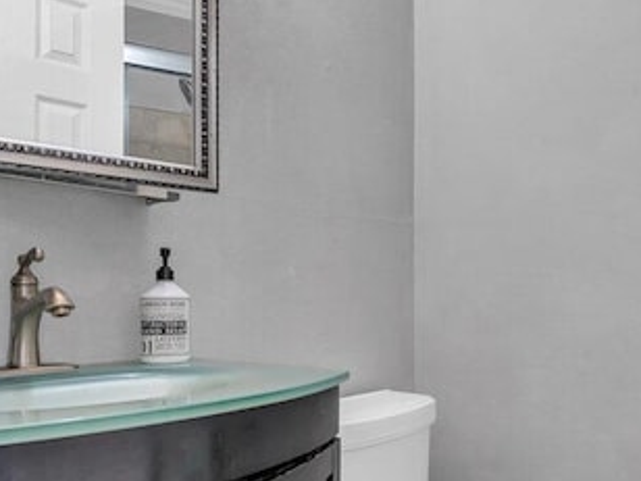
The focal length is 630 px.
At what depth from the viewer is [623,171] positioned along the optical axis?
1.52m

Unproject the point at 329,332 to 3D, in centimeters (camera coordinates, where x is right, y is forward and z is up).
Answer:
(3, 167, -25)

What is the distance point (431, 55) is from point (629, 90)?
2.12 feet

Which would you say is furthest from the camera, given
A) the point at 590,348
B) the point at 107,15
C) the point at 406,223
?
the point at 406,223

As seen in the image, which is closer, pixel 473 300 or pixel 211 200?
pixel 211 200

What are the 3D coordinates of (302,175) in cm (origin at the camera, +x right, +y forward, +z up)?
(-4, 165, 16)

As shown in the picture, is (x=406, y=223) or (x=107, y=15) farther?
(x=406, y=223)

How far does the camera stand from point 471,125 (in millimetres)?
1851

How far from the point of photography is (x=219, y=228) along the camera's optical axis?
1469mm

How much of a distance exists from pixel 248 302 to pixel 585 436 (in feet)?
3.01

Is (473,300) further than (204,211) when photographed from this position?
Yes

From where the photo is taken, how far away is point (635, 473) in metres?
1.42

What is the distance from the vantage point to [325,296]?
1.67 m

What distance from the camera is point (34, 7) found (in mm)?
1219

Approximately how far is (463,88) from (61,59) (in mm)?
1106

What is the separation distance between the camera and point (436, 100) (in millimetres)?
1950

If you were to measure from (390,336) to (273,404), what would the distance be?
103 centimetres

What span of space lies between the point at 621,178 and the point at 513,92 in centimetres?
41

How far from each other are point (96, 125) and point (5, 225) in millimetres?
242

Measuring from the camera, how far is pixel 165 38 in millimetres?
1358

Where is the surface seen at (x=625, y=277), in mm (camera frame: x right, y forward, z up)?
(761, 1486, -93)

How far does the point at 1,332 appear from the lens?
115 cm

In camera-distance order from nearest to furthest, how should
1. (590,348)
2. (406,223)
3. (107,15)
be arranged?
1. (107,15)
2. (590,348)
3. (406,223)
